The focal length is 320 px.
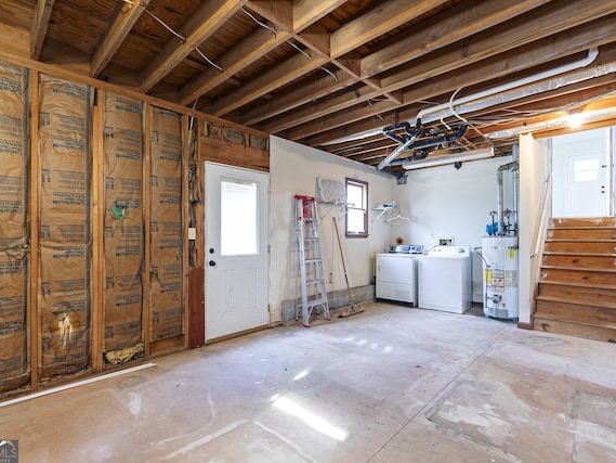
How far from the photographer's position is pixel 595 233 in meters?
4.95

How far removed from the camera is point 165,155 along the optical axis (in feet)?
10.6

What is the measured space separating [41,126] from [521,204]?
5396 millimetres

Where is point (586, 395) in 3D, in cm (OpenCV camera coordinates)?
(212, 125, 253)

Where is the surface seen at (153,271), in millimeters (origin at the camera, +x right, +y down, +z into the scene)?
(-1544, 399, 3111)

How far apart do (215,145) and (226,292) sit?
1708 millimetres

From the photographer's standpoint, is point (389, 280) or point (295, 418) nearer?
point (295, 418)

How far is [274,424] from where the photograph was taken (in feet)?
6.76

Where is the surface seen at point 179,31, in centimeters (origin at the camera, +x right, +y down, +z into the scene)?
(-99, -152, 240)

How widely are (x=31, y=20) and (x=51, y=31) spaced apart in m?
0.13

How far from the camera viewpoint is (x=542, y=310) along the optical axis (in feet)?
14.3

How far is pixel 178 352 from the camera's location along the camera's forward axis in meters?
3.27

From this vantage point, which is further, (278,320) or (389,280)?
(389,280)

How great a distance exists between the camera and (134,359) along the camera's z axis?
298cm

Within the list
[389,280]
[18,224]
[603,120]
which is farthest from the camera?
[389,280]

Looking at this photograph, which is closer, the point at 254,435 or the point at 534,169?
the point at 254,435

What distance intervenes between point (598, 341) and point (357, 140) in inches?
152

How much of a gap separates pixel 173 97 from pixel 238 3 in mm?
1780

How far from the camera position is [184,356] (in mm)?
3189

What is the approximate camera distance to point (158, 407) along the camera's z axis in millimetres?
2239

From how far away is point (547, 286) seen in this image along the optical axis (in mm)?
4536

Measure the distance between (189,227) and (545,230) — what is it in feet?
17.5

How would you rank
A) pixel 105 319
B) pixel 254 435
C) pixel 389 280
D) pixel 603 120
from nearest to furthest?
pixel 254 435 < pixel 105 319 < pixel 603 120 < pixel 389 280
